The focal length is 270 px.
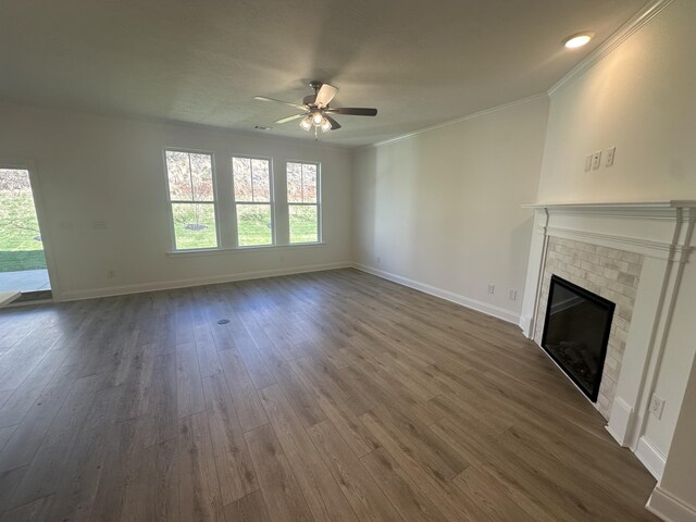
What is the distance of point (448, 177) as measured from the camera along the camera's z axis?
415 centimetres

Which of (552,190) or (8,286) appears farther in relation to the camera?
(8,286)

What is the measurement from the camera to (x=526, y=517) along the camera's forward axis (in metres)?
1.28

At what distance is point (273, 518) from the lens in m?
1.27

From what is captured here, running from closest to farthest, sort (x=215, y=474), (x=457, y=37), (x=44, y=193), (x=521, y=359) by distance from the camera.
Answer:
(x=215, y=474) → (x=457, y=37) → (x=521, y=359) → (x=44, y=193)

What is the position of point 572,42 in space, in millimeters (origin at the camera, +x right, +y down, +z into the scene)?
(1693, -1644, 2066)

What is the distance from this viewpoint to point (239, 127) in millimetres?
4598

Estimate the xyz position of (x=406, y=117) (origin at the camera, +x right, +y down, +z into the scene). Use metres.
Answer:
(0.82, -2.01, 3.85)

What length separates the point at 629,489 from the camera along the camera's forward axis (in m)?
1.42

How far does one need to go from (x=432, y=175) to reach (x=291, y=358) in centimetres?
347

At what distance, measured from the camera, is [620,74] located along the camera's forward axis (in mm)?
1972

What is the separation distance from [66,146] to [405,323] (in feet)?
17.2

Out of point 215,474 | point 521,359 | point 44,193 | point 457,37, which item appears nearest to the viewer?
point 215,474

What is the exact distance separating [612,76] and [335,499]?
11.0 ft

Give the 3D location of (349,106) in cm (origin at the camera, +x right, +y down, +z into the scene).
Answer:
(2, -195, 345)

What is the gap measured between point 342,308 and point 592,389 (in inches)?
107

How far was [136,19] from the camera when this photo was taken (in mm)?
1885

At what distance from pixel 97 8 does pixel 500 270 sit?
14.5ft

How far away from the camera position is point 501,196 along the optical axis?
3.51m

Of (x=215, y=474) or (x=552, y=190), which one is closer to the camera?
(x=215, y=474)

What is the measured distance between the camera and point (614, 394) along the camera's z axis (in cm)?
181

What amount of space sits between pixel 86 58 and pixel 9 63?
0.78 meters

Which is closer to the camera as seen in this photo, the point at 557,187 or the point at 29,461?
the point at 29,461
